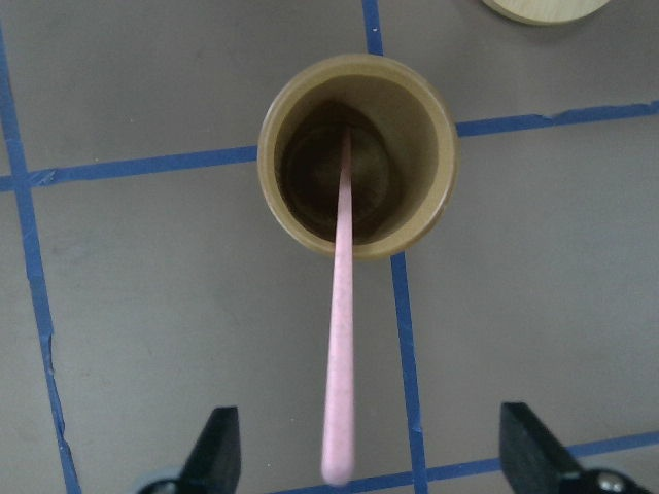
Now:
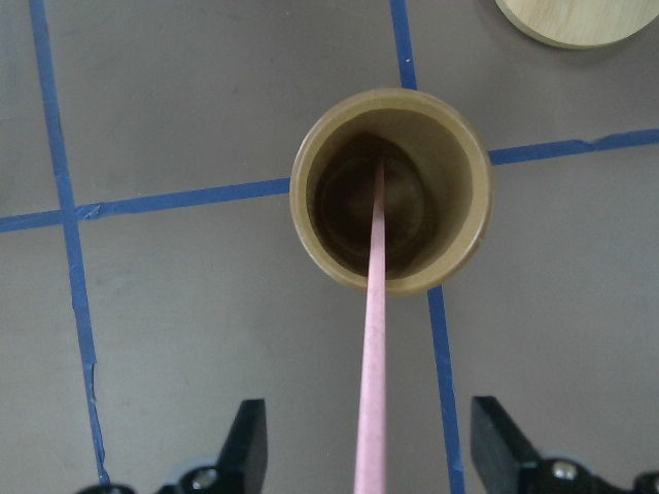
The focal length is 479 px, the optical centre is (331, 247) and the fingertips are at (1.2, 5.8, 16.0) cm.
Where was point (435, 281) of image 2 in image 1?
[400, 246]
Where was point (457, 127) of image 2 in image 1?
[424, 94]
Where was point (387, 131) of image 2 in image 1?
[354, 99]
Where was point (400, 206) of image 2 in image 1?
[365, 176]
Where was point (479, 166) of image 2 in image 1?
[445, 133]
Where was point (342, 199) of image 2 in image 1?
[308, 167]
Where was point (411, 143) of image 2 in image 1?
[377, 112]
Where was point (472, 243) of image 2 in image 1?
[437, 209]
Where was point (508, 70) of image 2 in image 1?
[473, 44]
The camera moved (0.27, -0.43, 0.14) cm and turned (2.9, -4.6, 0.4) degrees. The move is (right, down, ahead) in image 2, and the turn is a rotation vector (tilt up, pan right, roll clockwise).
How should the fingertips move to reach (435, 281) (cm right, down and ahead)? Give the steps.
In image 1: (400, 246)
Lens distortion: small, but the parallax is too slight for a reliable depth
Depth by eye ≈ 19.2 cm
Right of the camera = (x - centre x) × depth / focal length = (435 - 331) × 19.2 / 479 = 4.2 cm
Down from the camera = (y - centre y) × depth / focal length = (281 - 247) × 19.2 / 479 = 1.4 cm
Offset = (right, down, depth) - fingertips = (4.2, 1.4, 19.2) - (1.2, 5.8, 16.0) = (3.0, -4.4, 3.2) cm
Is that point where the fingertips would close? no
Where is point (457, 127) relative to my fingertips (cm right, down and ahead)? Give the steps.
In image 1: (424, 94)
Lens distortion: small
With the camera's turn undone = (424, 94) rotated by (-2.9, 4.6, -0.4) degrees = (462, 117)
Disparity in y = 117 - 127 = -10 px
Pixels from centre = 117 - 247 = -130 px
Depth = (focal length × move down - pixels from centre × move ahead) / disparity = (479 × (-0.43) - (-130) × 0.14) / (-10) = (-205.97 - (-18.2)) / (-10) = -187.77 / (-10) = 18.8 cm
Right of the camera = (x - centre x) × depth / focal length = (457 - 331) × 18.8 / 479 = 4.9 cm
Down from the camera = (y - centre y) × depth / focal length = (127 - 247) × 18.8 / 479 = -4.7 cm
Offset = (right, down, depth) - fingertips = (4.9, -4.7, 18.8) - (1.2, 5.8, 16.0) = (3.7, -10.5, 2.8) cm
Is that point where the fingertips would close? no
